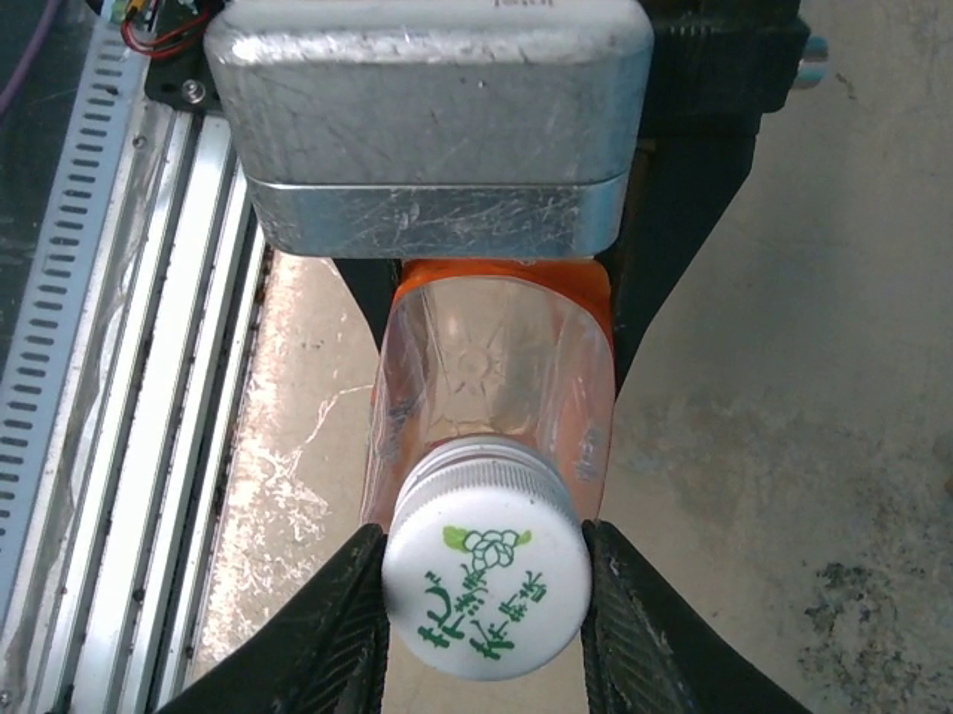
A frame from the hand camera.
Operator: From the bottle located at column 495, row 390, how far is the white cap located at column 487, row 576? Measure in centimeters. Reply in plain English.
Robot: As the crow flies, the bottle located at column 495, row 390 to the white cap located at column 487, row 576 is 5.6 cm.
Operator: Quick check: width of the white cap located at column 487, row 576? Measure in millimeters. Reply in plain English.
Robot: The white cap located at column 487, row 576 measures 28 mm across.
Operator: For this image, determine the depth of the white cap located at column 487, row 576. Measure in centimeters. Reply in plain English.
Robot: The distance from the camera to the white cap located at column 487, row 576 is 7.9 cm.
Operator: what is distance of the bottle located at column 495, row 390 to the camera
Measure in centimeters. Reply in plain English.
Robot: In this image, the depth of the bottle located at column 495, row 390 is roughly 13.1 cm.
